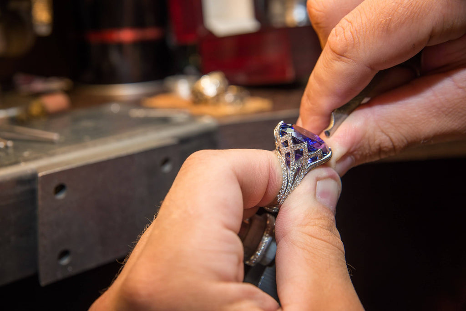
### depth check: the blurred silver object at pixel column 209, row 88 beyond the faceted gemstone at pixel column 301, row 138? Answer yes or no.
Yes

### Tell which is farther away: the ring at pixel column 296, row 157 or pixel column 171, row 169. Answer in a sentence.
I think pixel column 171, row 169.

### i need the depth for pixel column 424, row 209
Tell me briefly.
21.4 centimetres or so.

### Tell me how far into the scene pixel column 34, row 254 sits, measured from the camera. Tell me briefly.
21.6 centimetres.

### how far apart the ring at pixel column 296, row 157 and the blurred silver object at pixel column 209, row 88
Tell me briefly.
Around 21.0 centimetres.

